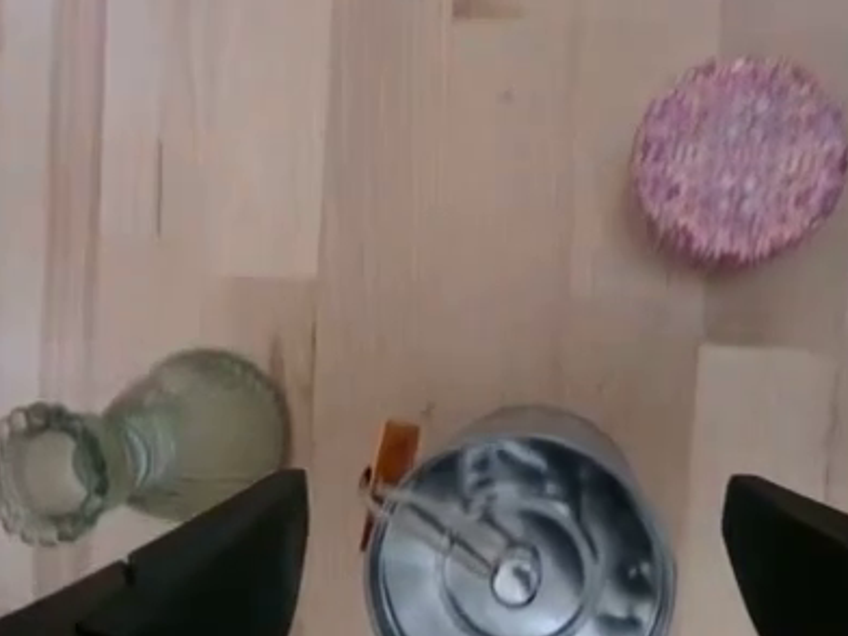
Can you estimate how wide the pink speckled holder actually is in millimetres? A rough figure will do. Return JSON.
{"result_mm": 62}
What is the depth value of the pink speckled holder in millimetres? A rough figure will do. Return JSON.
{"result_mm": 207}
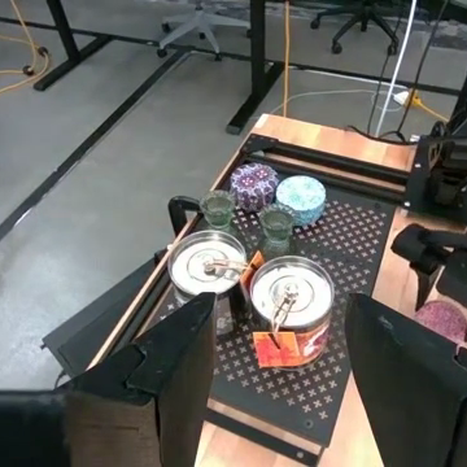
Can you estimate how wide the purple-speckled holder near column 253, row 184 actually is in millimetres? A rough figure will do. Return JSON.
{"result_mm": 60}
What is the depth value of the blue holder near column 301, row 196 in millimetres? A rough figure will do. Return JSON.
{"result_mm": 525}
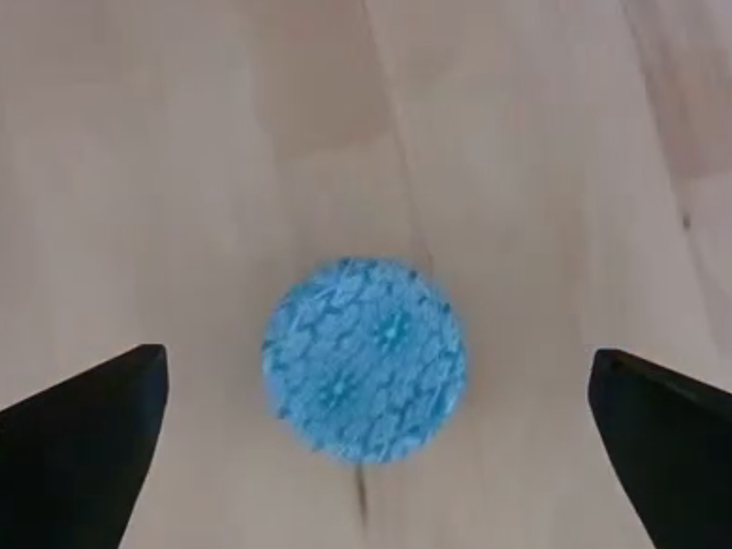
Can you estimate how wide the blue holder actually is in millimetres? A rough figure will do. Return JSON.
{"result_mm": 61}
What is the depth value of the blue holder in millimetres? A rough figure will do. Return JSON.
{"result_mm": 181}
